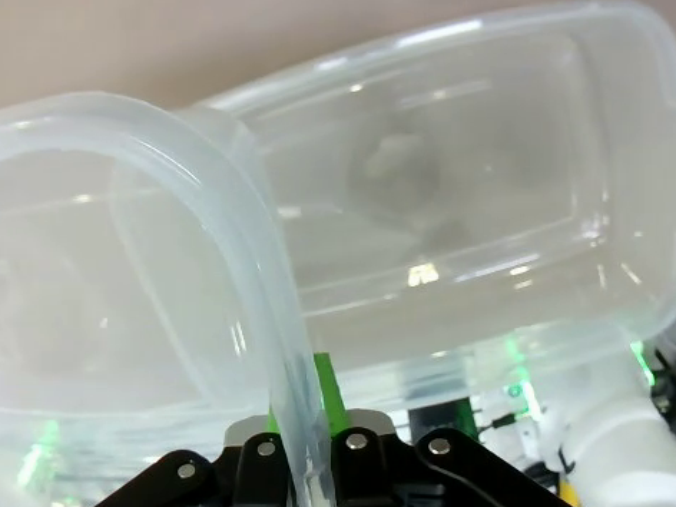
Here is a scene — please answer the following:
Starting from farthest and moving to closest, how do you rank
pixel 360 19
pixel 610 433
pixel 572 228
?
1. pixel 610 433
2. pixel 572 228
3. pixel 360 19

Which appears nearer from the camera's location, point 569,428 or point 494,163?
point 494,163

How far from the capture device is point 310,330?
1.347 feet

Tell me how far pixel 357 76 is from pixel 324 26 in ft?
0.129

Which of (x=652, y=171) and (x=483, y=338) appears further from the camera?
(x=483, y=338)

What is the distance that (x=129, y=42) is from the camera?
0.319m

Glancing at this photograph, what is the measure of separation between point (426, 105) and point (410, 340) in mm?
184

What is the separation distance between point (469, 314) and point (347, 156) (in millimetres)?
157

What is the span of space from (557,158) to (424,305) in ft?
0.492

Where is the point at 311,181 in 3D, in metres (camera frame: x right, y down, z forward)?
(-0.018, -0.050, 0.360)

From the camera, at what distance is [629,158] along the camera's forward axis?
346mm

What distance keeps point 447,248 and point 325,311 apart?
0.344ft

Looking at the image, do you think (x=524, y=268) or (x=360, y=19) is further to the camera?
(x=524, y=268)

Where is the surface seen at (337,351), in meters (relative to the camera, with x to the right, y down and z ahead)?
(0.000, 0.079, 0.419)

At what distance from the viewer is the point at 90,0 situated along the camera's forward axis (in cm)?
30.5

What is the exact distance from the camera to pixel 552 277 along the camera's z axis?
38.7cm

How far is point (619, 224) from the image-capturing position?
1.205 ft

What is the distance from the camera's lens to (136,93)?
0.334 meters

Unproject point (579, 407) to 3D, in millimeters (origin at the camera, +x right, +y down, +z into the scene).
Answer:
(240, 148, 463)

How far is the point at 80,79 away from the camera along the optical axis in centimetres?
32.9

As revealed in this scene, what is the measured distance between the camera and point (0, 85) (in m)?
0.328

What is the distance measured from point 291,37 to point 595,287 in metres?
0.298

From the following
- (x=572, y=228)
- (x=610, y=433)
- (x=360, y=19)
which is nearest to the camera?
(x=360, y=19)
